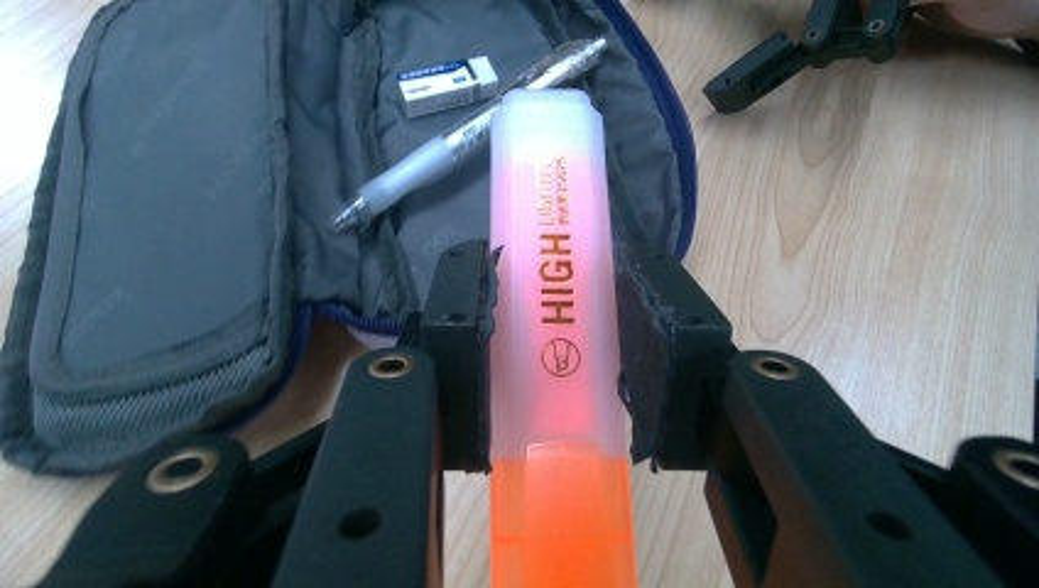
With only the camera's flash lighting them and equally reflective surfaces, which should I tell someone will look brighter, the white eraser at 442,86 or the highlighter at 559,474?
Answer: The highlighter
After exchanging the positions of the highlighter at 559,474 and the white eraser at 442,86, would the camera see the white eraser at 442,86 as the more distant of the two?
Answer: No
